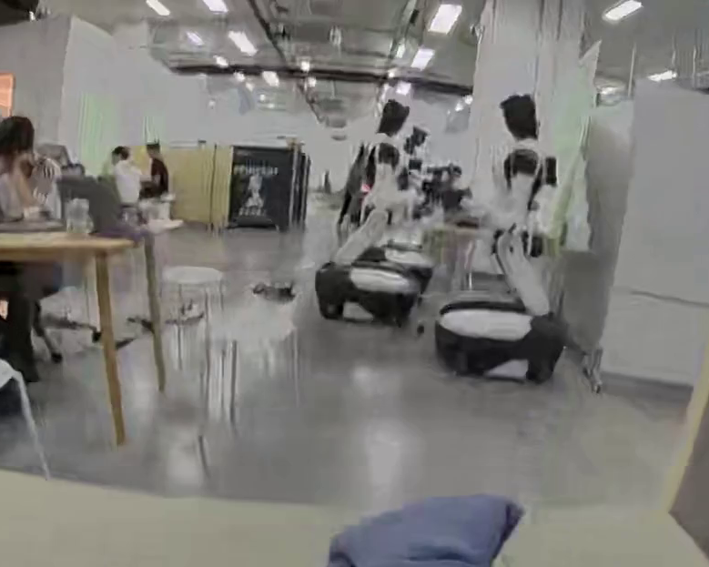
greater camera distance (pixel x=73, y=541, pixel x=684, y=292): Pixel x=684, y=292
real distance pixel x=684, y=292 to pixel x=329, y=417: 2.08 meters
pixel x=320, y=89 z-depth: 6.76 meters
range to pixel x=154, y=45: 6.64 meters
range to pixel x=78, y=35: 5.49 meters
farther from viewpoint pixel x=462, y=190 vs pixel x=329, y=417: Pixel x=462, y=190
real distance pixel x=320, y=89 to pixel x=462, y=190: 4.82 meters
